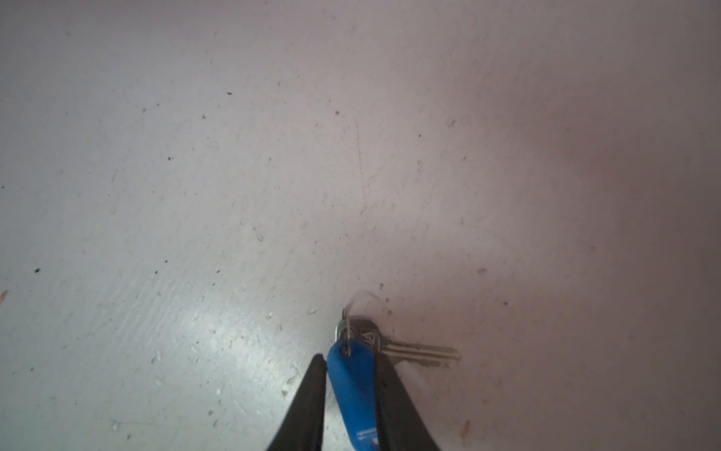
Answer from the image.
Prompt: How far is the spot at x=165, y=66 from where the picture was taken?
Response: about 13.7 cm

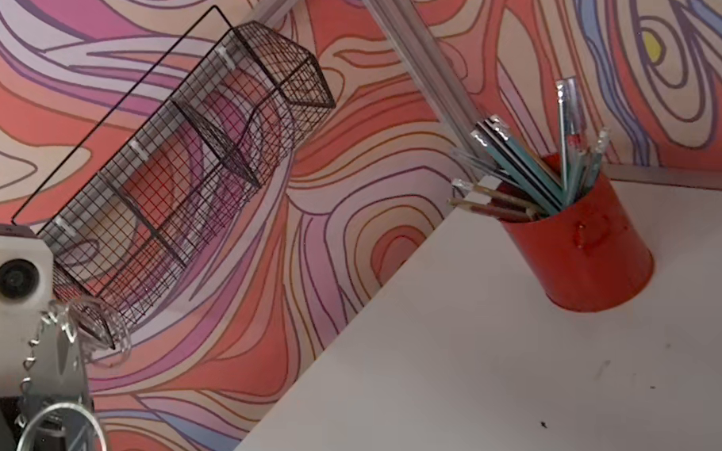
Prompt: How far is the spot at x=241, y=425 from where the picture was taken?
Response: about 77.1 cm

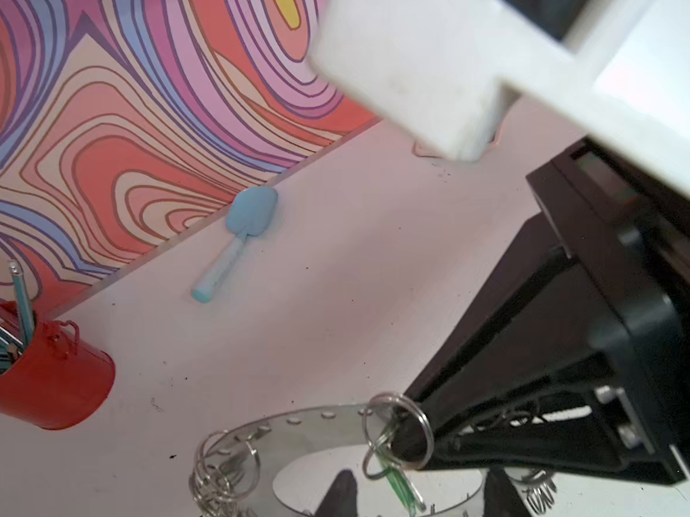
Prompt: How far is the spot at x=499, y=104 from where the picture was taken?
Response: about 5.4 cm

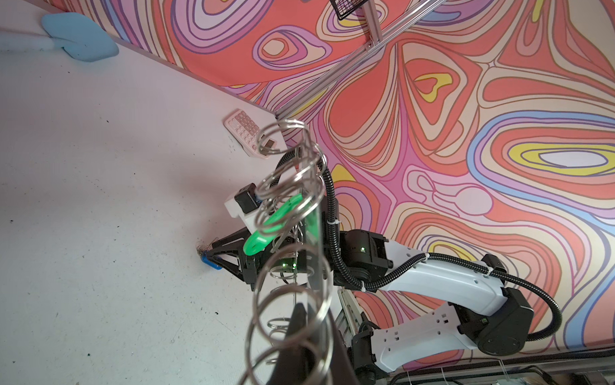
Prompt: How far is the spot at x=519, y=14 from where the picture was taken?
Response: about 61.7 cm

